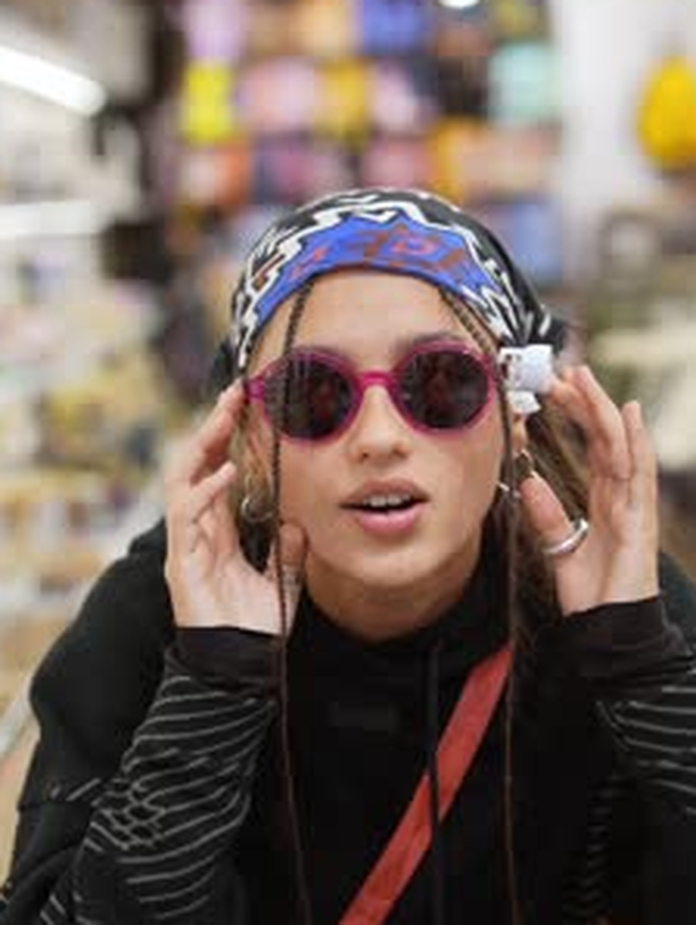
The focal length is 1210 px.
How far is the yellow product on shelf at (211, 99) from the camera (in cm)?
433.6
